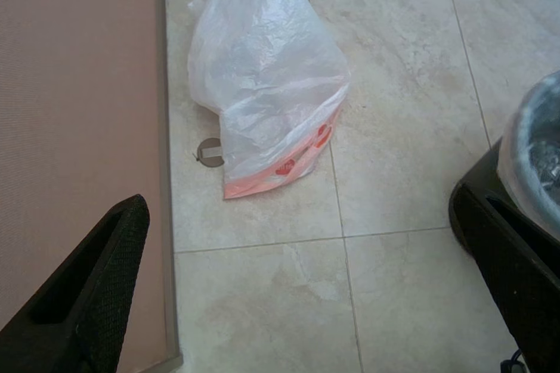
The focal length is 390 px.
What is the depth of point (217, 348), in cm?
62.7
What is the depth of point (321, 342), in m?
0.64
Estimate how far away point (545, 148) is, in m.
0.50
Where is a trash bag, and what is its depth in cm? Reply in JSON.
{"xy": [268, 73], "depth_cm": 62.1}
